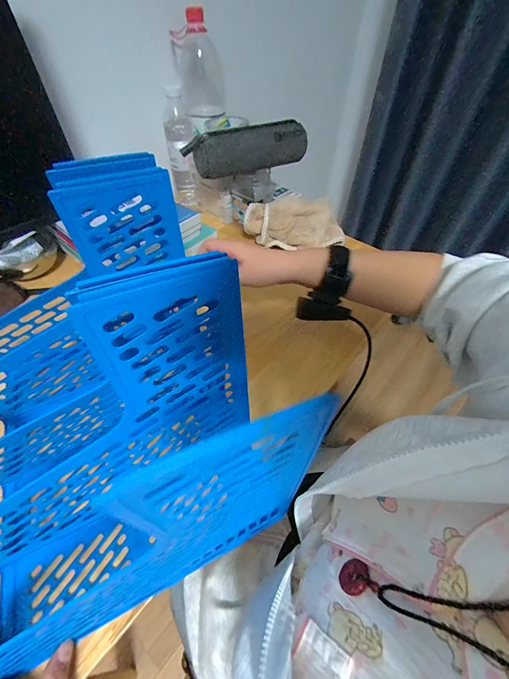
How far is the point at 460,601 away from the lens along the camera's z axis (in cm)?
14.0

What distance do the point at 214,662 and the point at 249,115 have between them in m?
1.63

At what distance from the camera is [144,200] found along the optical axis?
0.26 meters

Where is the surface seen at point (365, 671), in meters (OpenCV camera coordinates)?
(0.057, 0.170, 0.151)

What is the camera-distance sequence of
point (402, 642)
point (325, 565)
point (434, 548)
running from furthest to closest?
point (325, 565), point (434, 548), point (402, 642)

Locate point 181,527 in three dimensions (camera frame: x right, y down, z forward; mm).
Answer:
(-74, 192, 300)

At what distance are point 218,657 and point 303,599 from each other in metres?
0.19

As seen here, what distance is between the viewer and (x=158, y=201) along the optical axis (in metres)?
0.26

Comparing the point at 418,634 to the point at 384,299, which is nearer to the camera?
the point at 418,634

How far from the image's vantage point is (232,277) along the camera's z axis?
0.18 meters

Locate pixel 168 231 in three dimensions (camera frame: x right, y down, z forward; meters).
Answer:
(-0.082, -0.103, 0.281)

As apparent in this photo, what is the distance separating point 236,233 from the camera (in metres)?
0.64

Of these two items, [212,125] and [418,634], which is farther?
[212,125]

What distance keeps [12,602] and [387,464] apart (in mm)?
346

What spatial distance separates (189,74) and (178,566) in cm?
81.7

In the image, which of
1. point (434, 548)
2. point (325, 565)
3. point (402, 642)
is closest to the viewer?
point (402, 642)

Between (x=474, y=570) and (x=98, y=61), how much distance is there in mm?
1249

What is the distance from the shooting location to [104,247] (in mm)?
270

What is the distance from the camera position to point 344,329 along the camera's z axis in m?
0.46

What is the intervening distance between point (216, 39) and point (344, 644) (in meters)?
1.49

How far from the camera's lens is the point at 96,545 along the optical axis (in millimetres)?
289

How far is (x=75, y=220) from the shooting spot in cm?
24.3

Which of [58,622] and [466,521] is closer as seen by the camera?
[466,521]
